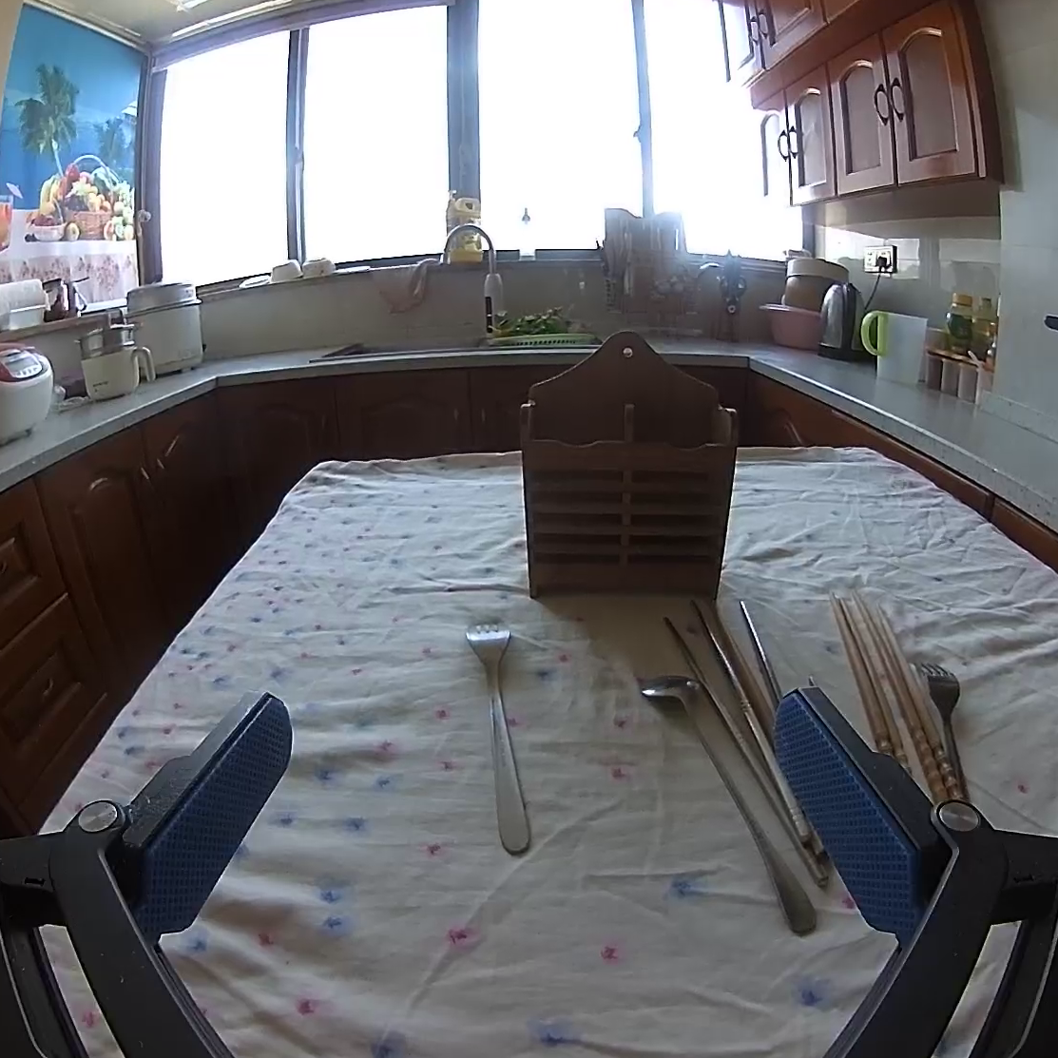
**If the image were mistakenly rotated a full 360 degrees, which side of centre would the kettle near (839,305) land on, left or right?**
Right

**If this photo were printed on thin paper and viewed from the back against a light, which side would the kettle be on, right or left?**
Left

